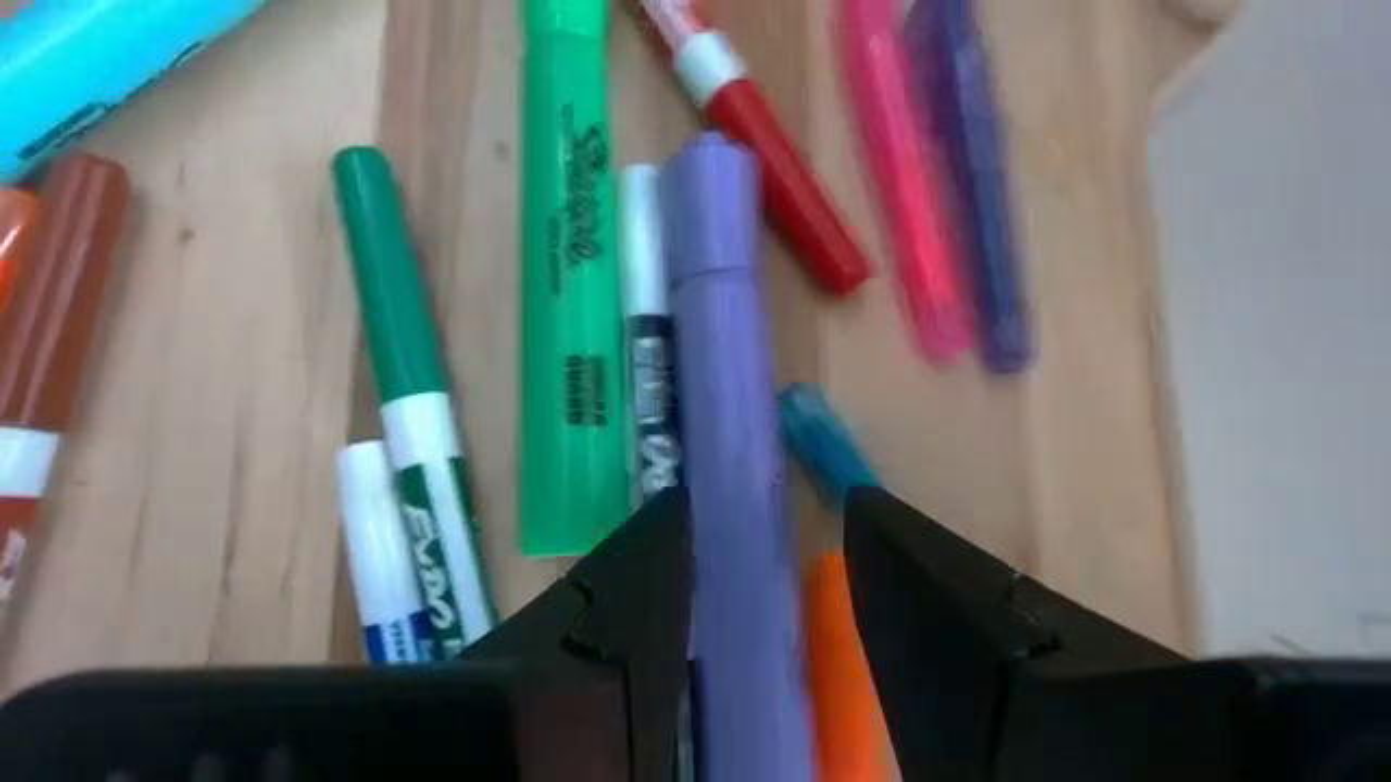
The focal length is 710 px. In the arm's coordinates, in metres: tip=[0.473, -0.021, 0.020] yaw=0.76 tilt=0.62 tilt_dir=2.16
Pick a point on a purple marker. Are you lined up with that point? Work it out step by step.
Purple marker: pixel (729, 368)
Spot straight below the gripper: (762, 517)
Error right in the picture ≈ -0.006 m
Error up in the picture ≈ 0.025 m
Picture right, in the arm's axes = (cos(yaw), sin(yaw)) = (cos(0.76), sin(0.76)) = (0.725, 0.689)
Picture up, in the arm's axes = (-sin(yaw), cos(yaw)) = (-0.689, 0.725)
Move = error right × picture right + error up × picture up = -0.006 × (0.725, 0.689) + 0.025 × (-0.689, 0.725) = (-0.022, 0.014) m
Goal = tip + move = (0.473, -0.021) + (-0.022, 0.014) = (0.451, -0.007) m
Length of the move = √((-0.022)² + 0.014²) = 0.026 m
Lined up (within 0.02 m)? 0.026 ≥ 0.02, so no
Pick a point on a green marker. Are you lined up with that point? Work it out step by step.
Green marker: pixel (561, 283)
Spot straight below the gripper: (762, 517)
Error right in the picture ≈ -0.035 m
Error up in the picture ≈ 0.039 m
Picture right, in the arm's axes = (cos(yaw), sin(yaw)) = (cos(0.76), sin(0.76)) = (0.725, 0.689)
Picture up, in the arm's axes = (-sin(yaw), cos(yaw)) = (-0.689, 0.725)
Move = error right × picture right + error up × picture up = -0.035 × (0.725, 0.689) + 0.039 × (-0.689, 0.725) = (-0.052, 0.004) m
Goal = tip + move = (0.473, -0.021) + (-0.052, 0.004) = (0.421, -0.017) m
Length of the move = √((-0.052)² + 0.004²) = 0.052 m
Lined up (within 0.02 m)? 0.052 ≥ 0.02, so no
